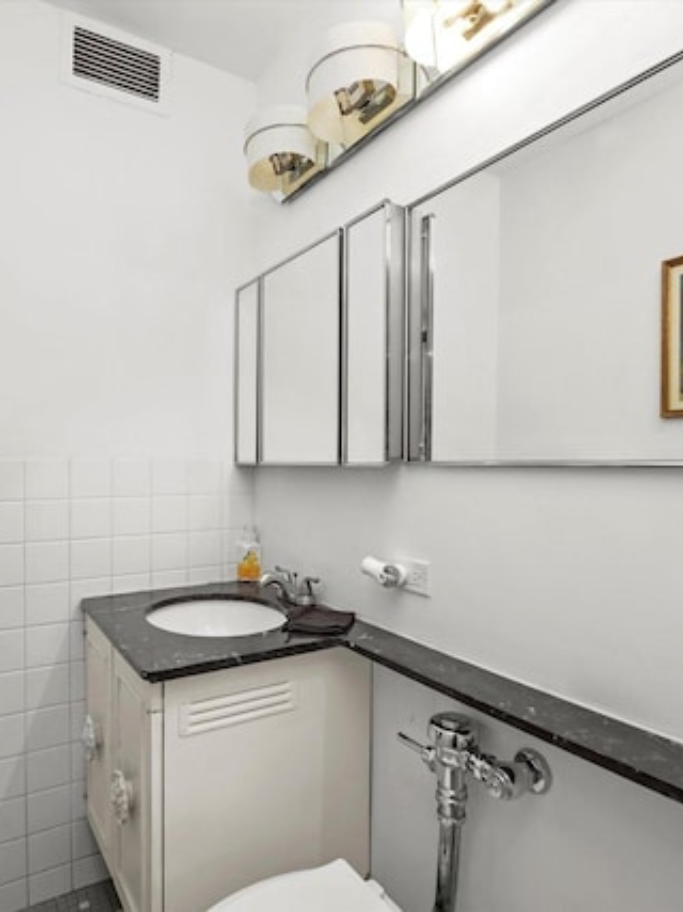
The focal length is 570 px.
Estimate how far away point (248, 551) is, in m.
1.92
